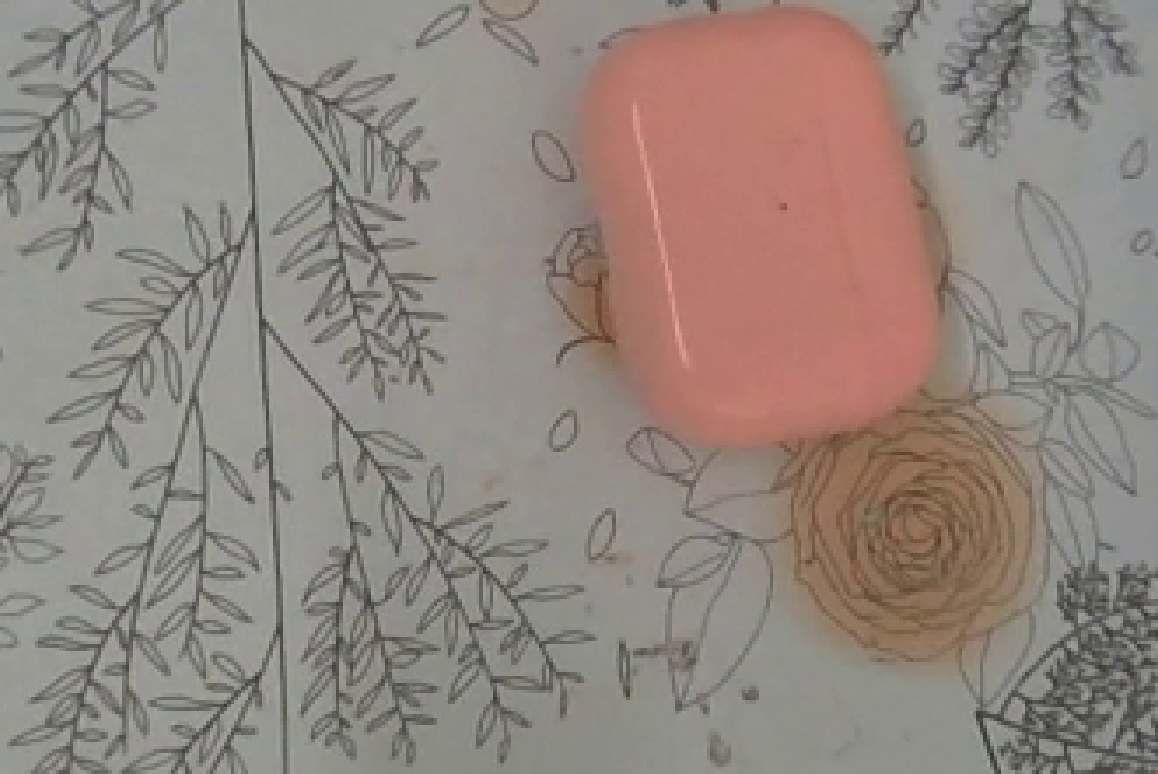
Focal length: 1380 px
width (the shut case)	45 mm
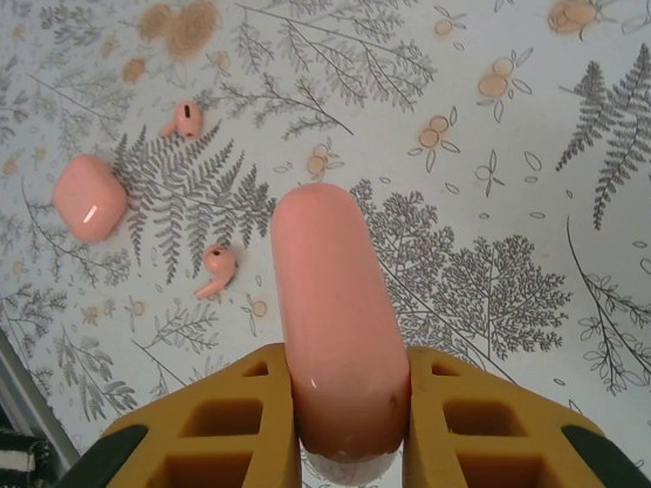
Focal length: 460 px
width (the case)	20 mm
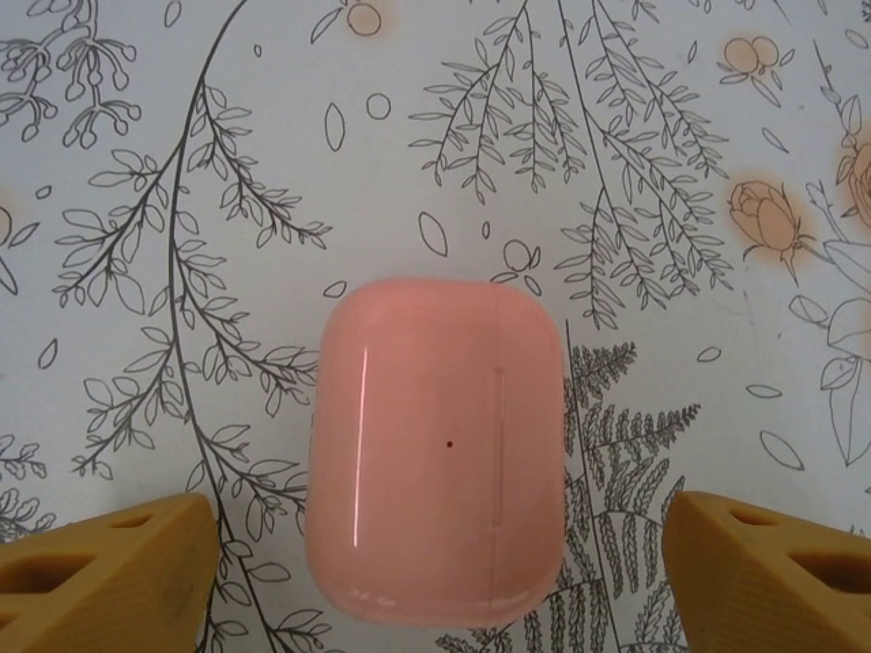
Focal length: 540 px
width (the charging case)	44 mm
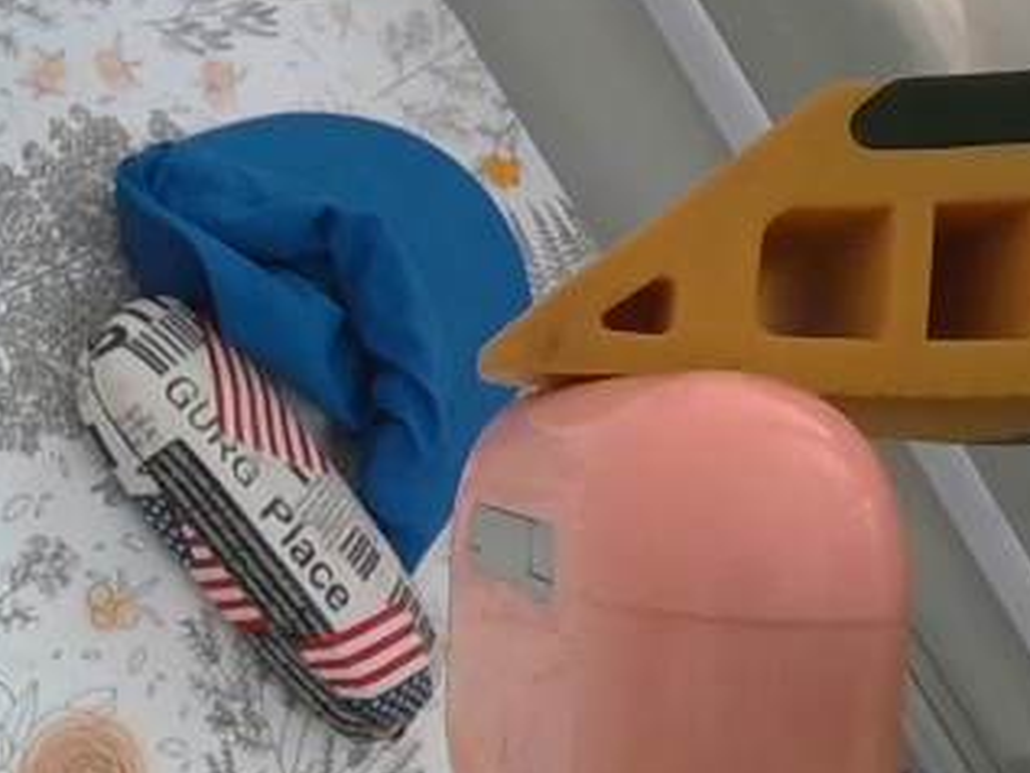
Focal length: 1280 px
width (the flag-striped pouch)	61 mm
